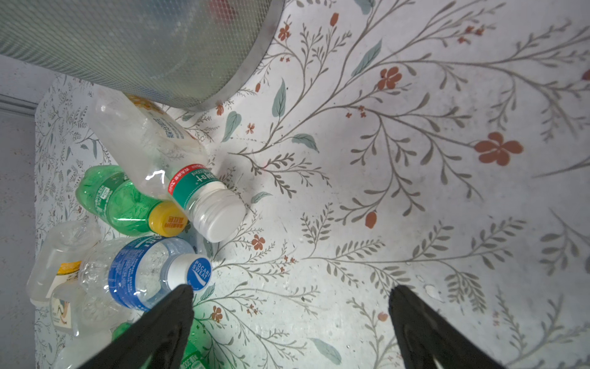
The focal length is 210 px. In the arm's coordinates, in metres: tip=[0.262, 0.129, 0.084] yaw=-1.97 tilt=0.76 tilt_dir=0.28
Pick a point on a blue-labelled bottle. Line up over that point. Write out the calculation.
Blue-labelled bottle: at (141, 275)
Where the gripper would land: (338, 259)
Error right in the picture ≈ -0.153 m
Error up in the picture ≈ -0.017 m
Picture right, in the arm's axes = (cos(yaw), sin(yaw)) = (cos(-1.97), sin(-1.97)) = (-0.389, -0.921)
Picture up, in the arm's axes = (-sin(yaw), cos(yaw)) = (0.921, -0.389)
Move = error right × picture right + error up × picture up = -0.153 × (-0.389, -0.921) + (-0.017) × (0.921, -0.389) = (0.044, 0.148) m
Target = tip + move = (0.262, 0.129) + (0.044, 0.148) = (0.306, 0.277) m
Length of the move = √(0.044² + 0.148²) = 0.154 m
Lined up to begin with (within 0.02 m)? 0.154 ≥ 0.02, so no
